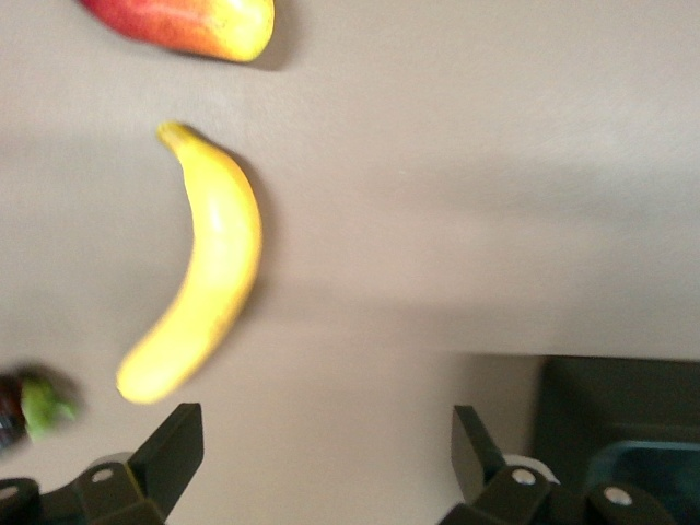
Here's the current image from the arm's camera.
- Tell which is farther away: point [159, 453] or the banana at [202, 268].
- the banana at [202, 268]
- Tell which is farther away: point [249, 487] or point [28, 176].
- point [249, 487]
- Tell which is farther away: point [322, 424] or point [124, 71].
- point [322, 424]
